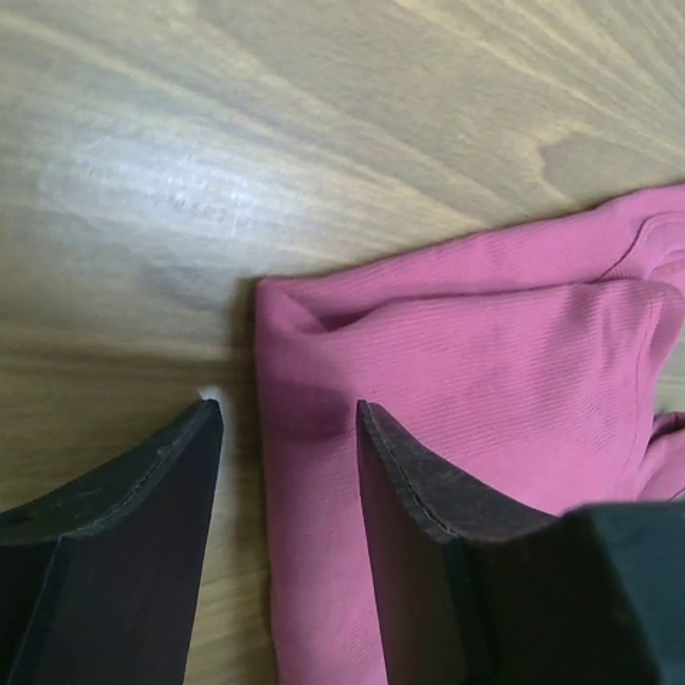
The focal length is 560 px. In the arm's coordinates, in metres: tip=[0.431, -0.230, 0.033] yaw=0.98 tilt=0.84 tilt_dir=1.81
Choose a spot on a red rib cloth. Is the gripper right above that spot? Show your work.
Red rib cloth: at (515, 346)
Going straight down, the gripper lands at: (276, 405)
Offset right in the image: about 0.102 m
Offset up in the image: about -0.001 m
Image right, in the arm's axes = (cos(yaw), sin(yaw)) = (cos(0.98), sin(0.98)) = (0.557, 0.830)
Image up, in the arm's axes = (-sin(yaw), cos(yaw)) = (-0.830, 0.557)
Move = offset right * image right + offset up * image up = 0.102 * (0.557, 0.830) + (-0.001) * (-0.830, 0.557) = (0.058, 0.084) m
Goal = tip + move = (0.431, -0.230) + (0.058, 0.084) = (0.489, -0.146) m
Length of the move = sqrt(0.058^2 + 0.084^2) = 0.102 m
Lined up (within 0.02 m)? 0.102 >= 0.02, so no
